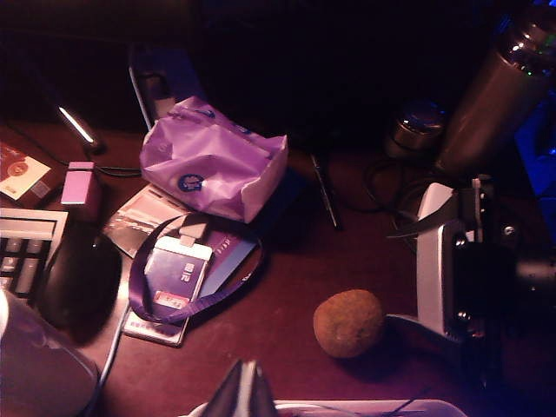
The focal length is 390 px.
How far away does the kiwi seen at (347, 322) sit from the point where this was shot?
The kiwi seen at (347, 322) appears at a camera distance of 36.4 centimetres.

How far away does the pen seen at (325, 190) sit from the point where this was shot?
The pen seen at (325, 190) appears at a camera distance of 49.7 centimetres.

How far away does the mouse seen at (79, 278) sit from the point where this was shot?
The mouse seen at (79, 278) appears at a camera distance of 37.3 centimetres.

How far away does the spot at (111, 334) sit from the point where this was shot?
The spot at (111, 334) appears at a camera distance of 38.7 centimetres.

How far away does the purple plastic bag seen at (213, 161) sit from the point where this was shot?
The purple plastic bag seen at (213, 161) appears at a camera distance of 40.3 centimetres.

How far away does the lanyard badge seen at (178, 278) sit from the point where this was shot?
The lanyard badge seen at (178, 278) appears at a camera distance of 41.5 centimetres.

